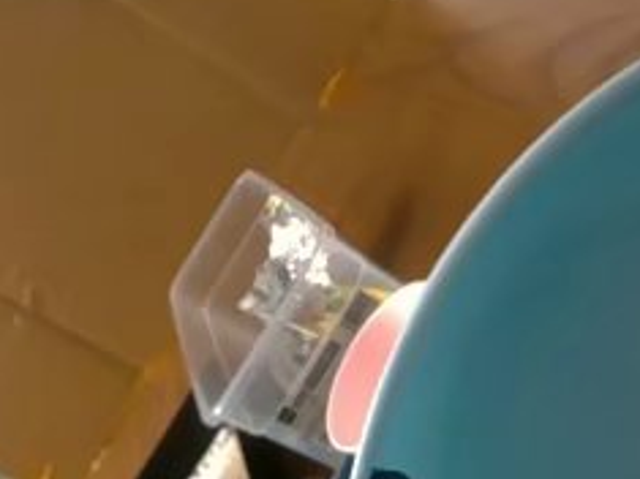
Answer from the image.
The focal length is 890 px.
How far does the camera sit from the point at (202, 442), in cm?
78.2
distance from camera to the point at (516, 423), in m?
0.121
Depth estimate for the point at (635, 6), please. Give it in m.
0.536
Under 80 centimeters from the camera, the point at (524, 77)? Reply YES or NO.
YES
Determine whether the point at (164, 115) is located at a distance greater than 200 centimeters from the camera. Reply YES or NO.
NO
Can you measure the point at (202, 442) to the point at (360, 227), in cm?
23.5
